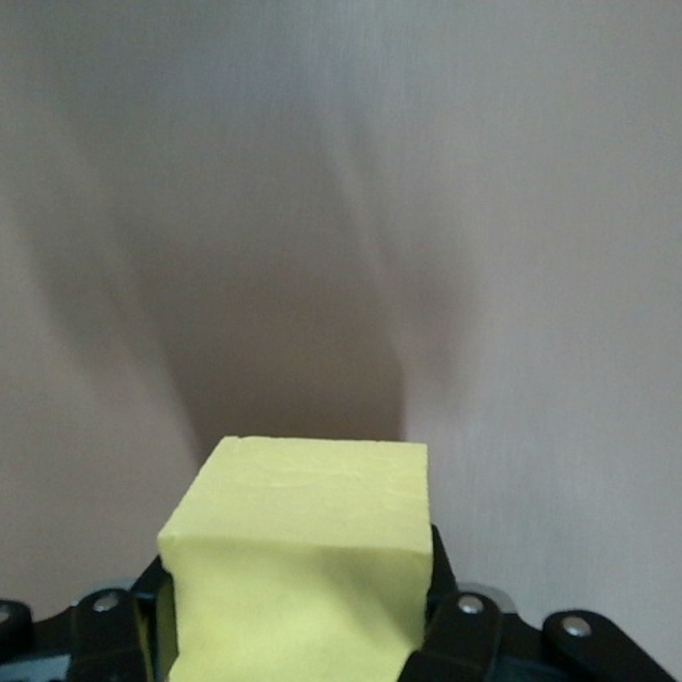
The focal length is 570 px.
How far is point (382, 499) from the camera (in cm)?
13.4
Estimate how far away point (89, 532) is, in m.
0.217
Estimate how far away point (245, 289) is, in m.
0.190
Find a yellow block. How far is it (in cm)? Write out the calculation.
Position in the image: (296, 550)
Edges: (166, 568), (430, 568)
Size in the image = 430 - 166 = 264 px
Physical size: about 5.9 cm
Depth = focal length * physical size / size in the image = 570 * 5.9 / 264 = 12.7 cm
